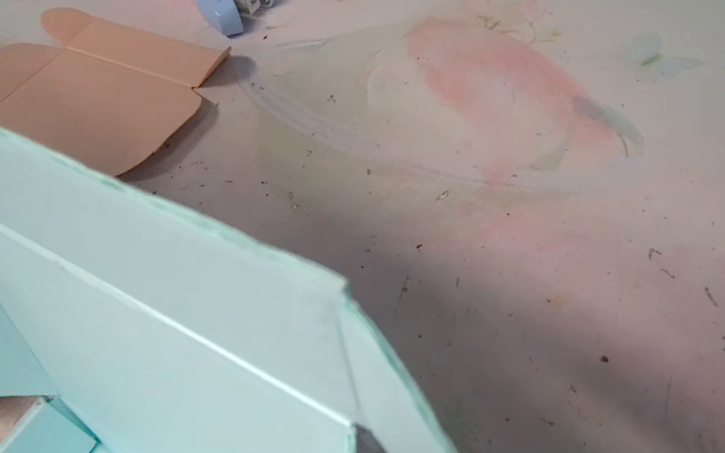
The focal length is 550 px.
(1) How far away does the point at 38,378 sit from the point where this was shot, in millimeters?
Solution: 196 mm
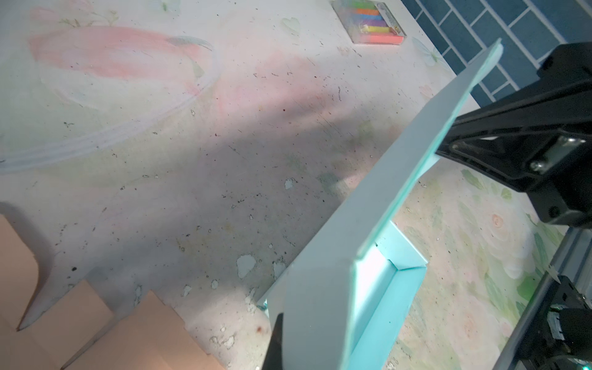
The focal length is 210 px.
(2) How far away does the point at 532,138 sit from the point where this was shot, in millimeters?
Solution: 142 mm
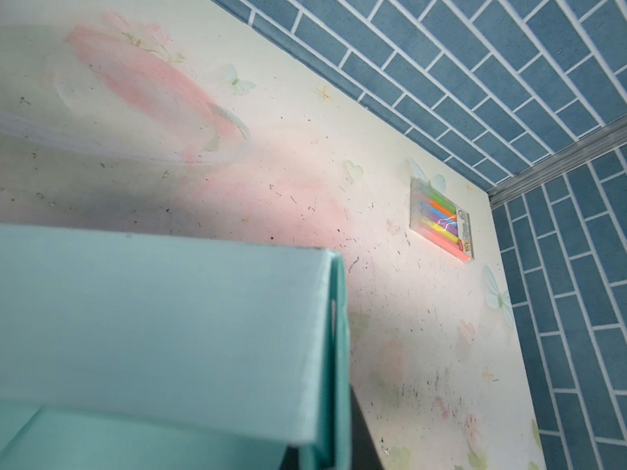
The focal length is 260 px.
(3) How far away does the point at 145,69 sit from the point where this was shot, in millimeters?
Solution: 307 mm
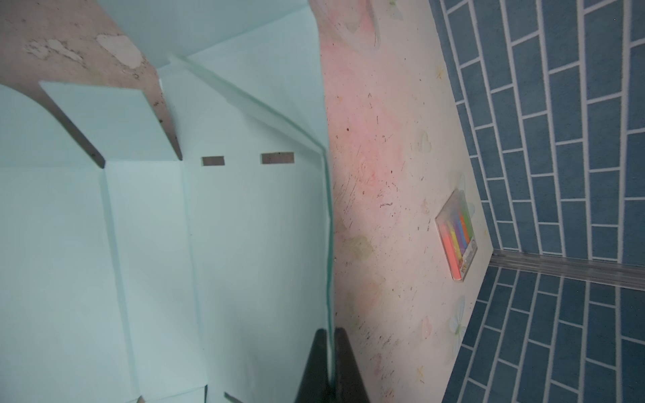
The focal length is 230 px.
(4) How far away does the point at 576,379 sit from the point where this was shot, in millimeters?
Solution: 415 mm
